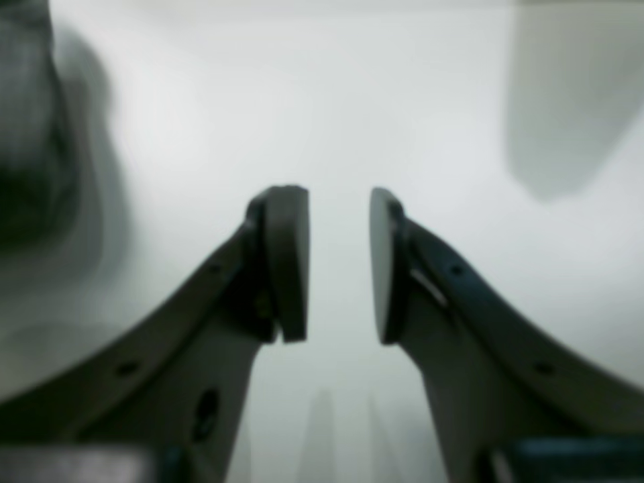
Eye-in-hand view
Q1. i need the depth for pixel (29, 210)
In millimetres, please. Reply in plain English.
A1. Pixel (29, 210) sits 181 mm from the camera.

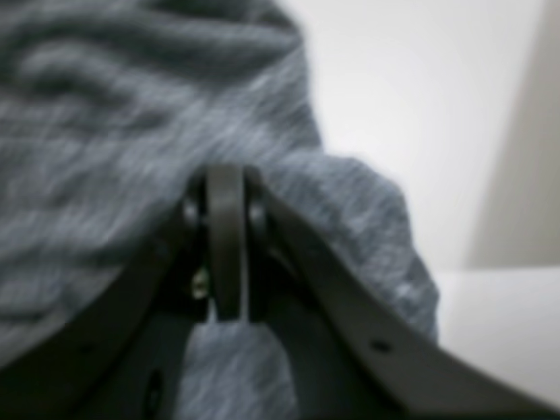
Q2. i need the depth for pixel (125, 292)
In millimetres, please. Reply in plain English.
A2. Pixel (125, 292) sits 68 mm from the camera.

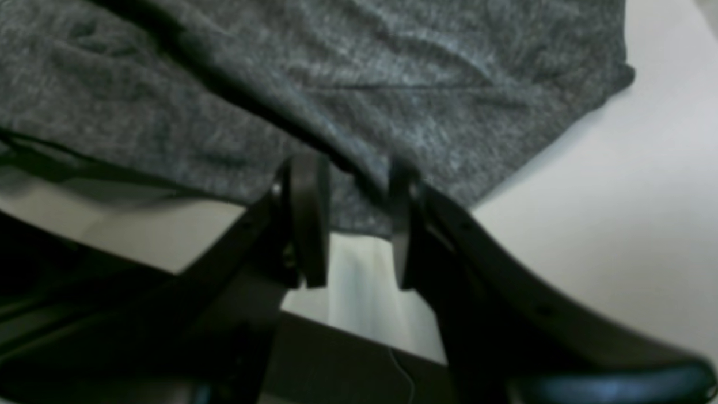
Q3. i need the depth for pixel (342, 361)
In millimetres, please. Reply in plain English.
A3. Pixel (342, 361) sits 145 mm from the camera.

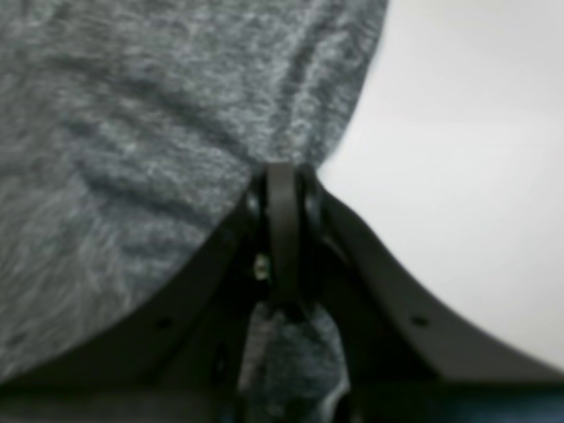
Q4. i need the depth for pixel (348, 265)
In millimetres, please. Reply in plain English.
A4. Pixel (348, 265) sits 74 mm from the camera.

